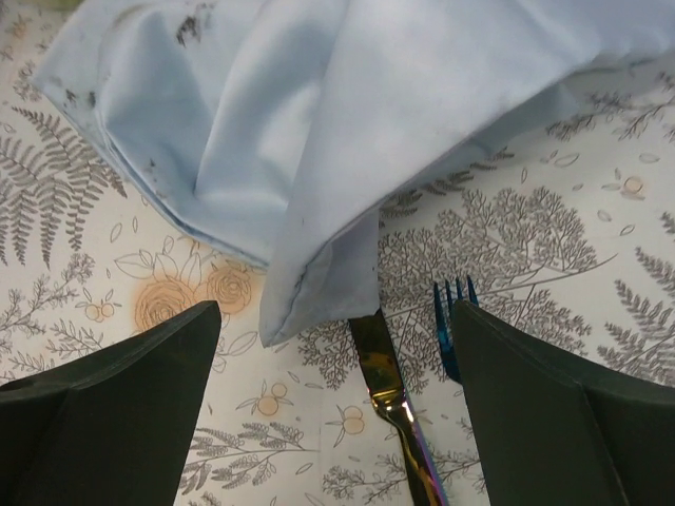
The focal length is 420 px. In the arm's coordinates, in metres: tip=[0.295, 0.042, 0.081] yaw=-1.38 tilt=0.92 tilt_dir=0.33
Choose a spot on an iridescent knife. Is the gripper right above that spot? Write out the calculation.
Iridescent knife: at (371, 336)
Where the gripper would land: (351, 302)
Offset right in the image ≈ 0.008 m
Offset up in the image ≈ -0.019 m
Image right, in the arm's axes = (cos(yaw), sin(yaw)) = (cos(-1.38), sin(-1.38)) = (0.190, -0.982)
Image up, in the arm's axes = (-sin(yaw), cos(yaw)) = (0.982, 0.190)
Move = offset right × image right + offset up × image up = 0.008 × (0.190, -0.982) + (-0.019) × (0.982, 0.190) = (-0.017, -0.011) m
New position = tip + move = (0.295, 0.042) + (-0.017, -0.011) = (0.278, 0.031) m
Distance to move = √((-0.017)² + (-0.011)²) = 0.02025 m
Lined up (within 0.02 m)? 0.02025 ≥ 0.02, so no
